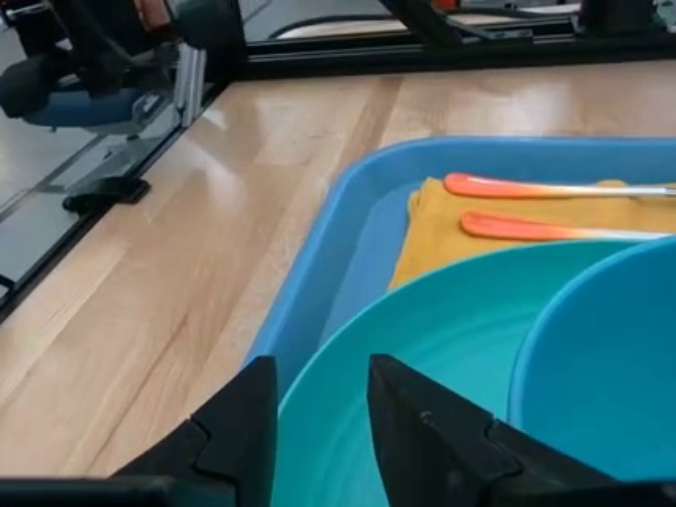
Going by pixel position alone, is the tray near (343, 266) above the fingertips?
Yes.
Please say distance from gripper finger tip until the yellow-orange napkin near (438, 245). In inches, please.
~7.2 inches.
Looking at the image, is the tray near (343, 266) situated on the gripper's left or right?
Right.
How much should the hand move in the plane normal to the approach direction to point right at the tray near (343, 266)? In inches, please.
Right by 1.1 inches / down by 1.2 inches.
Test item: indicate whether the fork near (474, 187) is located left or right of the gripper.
Right.
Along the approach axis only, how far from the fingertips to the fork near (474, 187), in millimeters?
~205 millimeters.
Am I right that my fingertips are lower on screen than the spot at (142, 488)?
No.
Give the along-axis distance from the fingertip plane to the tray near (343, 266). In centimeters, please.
~16.9 centimeters.
